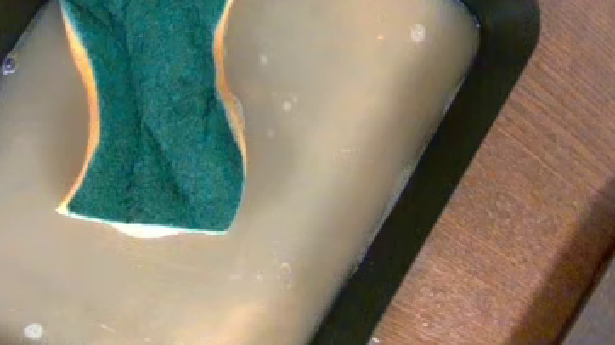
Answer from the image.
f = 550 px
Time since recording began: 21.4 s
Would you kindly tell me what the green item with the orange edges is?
A scouring sponge

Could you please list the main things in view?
Sponge, dark tray, cloudy water, wooden surface

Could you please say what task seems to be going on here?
Someone or something seems to be washing or soaking a dark tray.

Distance of the surface at x=140, y=165 from the lens? Roughly is fine. Write numbers in words.
twenty-one centimetres

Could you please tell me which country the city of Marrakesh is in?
Morocco

how far past the sponge at x=157, y=72 is the small black tray at x=423, y=208, depth-wise
Roughly is fine. Write numbers in words.
four centimetres

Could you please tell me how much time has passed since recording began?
21.4 seconds have passed since recording began.

